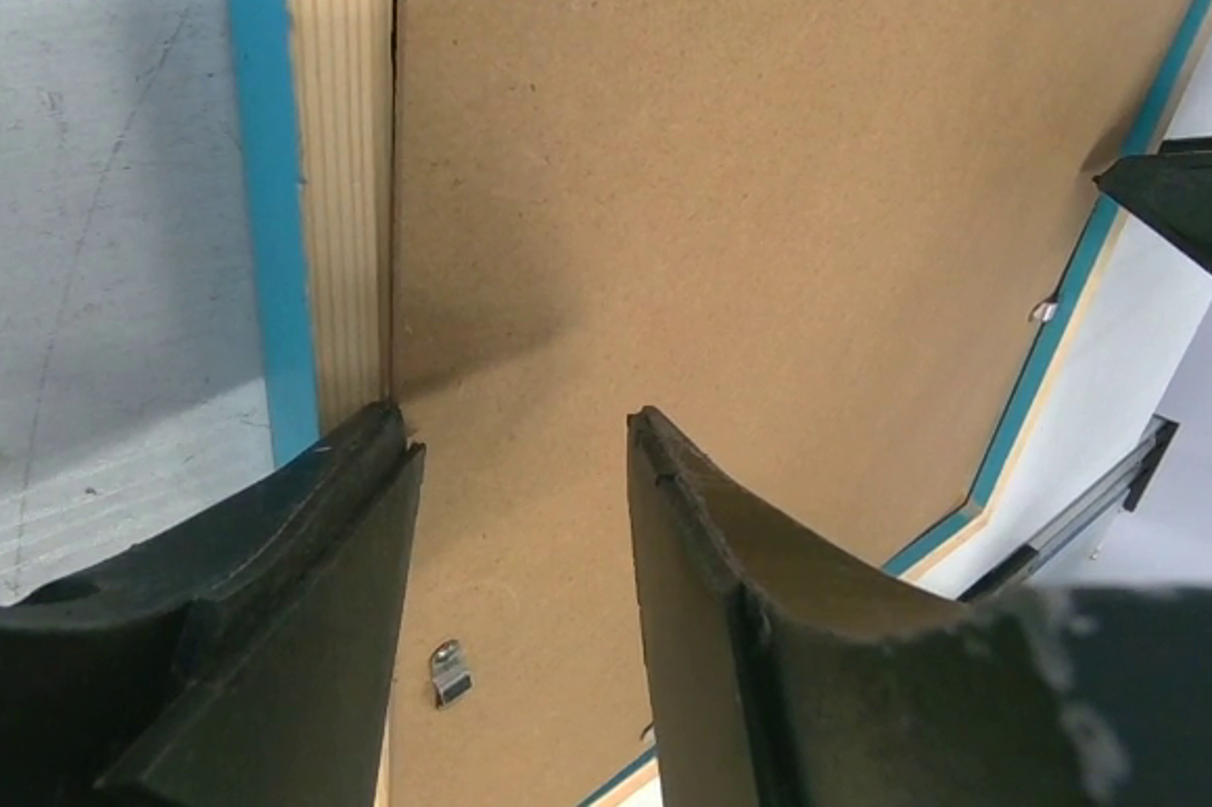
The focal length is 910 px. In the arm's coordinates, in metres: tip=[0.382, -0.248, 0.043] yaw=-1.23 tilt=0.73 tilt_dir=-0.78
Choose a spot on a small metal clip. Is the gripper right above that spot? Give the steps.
Small metal clip: at (454, 682)
Going straight down, the gripper lands at: (469, 381)
Offset right in the image ≈ -0.010 m
Offset up in the image ≈ -0.078 m
Image right, in the arm's axes = (cos(yaw), sin(yaw)) = (cos(-1.23), sin(-1.23)) = (0.334, -0.942)
Image up, in the arm's axes = (-sin(yaw), cos(yaw)) = (0.942, 0.334)
Move = offset right × image right + offset up × image up = -0.010 × (0.334, -0.942) + (-0.078) × (0.942, 0.334) = (-0.077, -0.017) m
Goal = tip + move = (0.382, -0.248) + (-0.077, -0.017) = (0.305, -0.265) m
Length of the move = √((-0.077)² + (-0.017)²) = 0.079 m
Lined up (within 0.02 m)? 0.079 ≥ 0.02, so no
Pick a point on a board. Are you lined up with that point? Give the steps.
Board: at (786, 28)
Going straight down, the gripper lands at: (469, 381)
Offset right in the image ≈ 0.073 m
Offset up in the image ≈ 0.048 m
Image right, in the arm's axes = (cos(yaw), sin(yaw)) = (cos(-1.23), sin(-1.23)) = (0.334, -0.942)
Image up, in the arm's axes = (-sin(yaw), cos(yaw)) = (0.942, 0.334)
Move = offset right × image right + offset up × image up = 0.073 × (0.334, -0.942) + 0.048 × (0.942, 0.334) = (0.070, -0.053) m
Goal = tip + move = (0.382, -0.248) + (0.070, -0.053) = (0.452, -0.301) m
Length of the move = √(0.070² + (-0.053)²) = 0.088 m
Lined up (within 0.02 m)? 0.088 ≥ 0.02, so no
